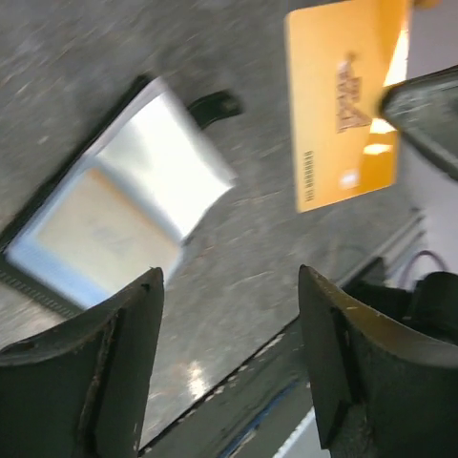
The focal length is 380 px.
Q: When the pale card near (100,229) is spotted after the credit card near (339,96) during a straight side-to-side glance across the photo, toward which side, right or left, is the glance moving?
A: left
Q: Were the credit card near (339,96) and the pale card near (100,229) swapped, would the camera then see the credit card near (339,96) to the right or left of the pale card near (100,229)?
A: left
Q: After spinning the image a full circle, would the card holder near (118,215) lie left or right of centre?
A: left
